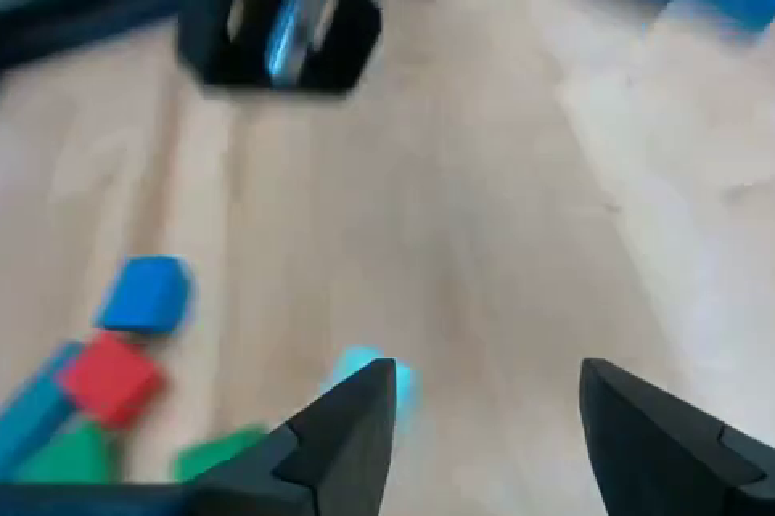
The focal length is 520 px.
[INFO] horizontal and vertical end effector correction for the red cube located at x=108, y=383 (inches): left 6.1, down 2.5
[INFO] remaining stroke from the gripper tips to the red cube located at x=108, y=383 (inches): 4.0
